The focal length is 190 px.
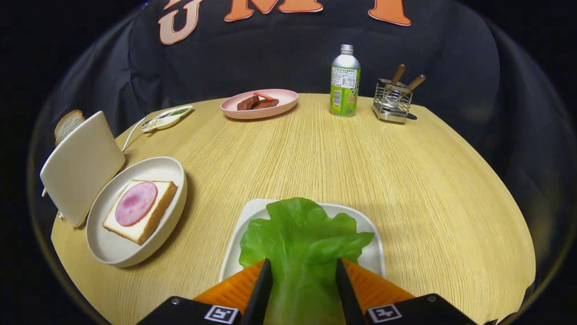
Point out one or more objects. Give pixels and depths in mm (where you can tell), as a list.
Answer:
- round white plate (114, 248)
- round wooden table (334, 161): 270 mm
- bottle (345, 83): 351 mm
- white toaster (81, 167)
- wire holder (392, 101)
- pink plate (271, 109): 398 mm

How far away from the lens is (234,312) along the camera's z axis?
56mm

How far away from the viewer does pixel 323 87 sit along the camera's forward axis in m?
0.64

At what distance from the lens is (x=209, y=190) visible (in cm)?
23.4

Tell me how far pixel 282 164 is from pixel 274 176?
0.03 m

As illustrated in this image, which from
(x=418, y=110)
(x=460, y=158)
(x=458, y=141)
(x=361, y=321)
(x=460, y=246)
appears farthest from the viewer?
(x=418, y=110)

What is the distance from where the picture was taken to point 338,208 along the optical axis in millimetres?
181

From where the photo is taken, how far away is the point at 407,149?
0.29 m

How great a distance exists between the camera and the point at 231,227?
18.1cm

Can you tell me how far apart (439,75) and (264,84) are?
0.67 m

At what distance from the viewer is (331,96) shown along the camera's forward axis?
39.9 centimetres

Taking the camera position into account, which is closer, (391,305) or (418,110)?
(391,305)

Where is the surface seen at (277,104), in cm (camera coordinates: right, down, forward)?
(-3.2, -18.4, 50.2)

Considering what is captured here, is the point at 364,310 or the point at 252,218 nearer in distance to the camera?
the point at 364,310

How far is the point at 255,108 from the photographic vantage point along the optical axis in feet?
1.44

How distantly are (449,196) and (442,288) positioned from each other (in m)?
0.15

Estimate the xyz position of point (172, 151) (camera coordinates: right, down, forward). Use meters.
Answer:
(-0.245, -0.035, 0.347)

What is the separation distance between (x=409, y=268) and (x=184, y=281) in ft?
0.69
